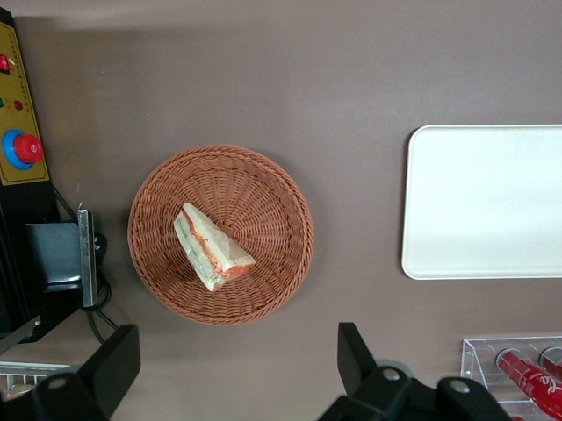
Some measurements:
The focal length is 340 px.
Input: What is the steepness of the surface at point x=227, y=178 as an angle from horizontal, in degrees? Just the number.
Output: 3
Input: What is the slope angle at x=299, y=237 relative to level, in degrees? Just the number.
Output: 60
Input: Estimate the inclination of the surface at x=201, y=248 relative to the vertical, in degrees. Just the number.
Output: 48
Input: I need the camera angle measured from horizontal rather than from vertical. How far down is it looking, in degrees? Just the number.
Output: 80
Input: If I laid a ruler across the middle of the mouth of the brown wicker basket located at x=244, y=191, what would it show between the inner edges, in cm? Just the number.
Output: 27.5
